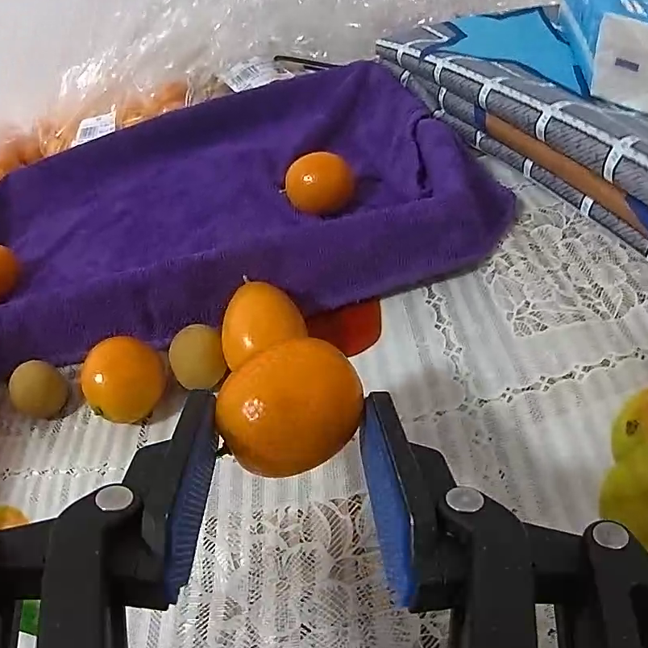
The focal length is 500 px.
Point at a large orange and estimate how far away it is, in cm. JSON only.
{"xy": [288, 406], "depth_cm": 10.5}
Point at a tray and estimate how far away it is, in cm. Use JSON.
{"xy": [184, 207], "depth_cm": 30.4}
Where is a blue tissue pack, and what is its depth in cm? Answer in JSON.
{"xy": [643, 50], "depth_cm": 20.4}
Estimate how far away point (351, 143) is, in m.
0.306
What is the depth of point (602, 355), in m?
0.151
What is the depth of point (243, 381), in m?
0.112
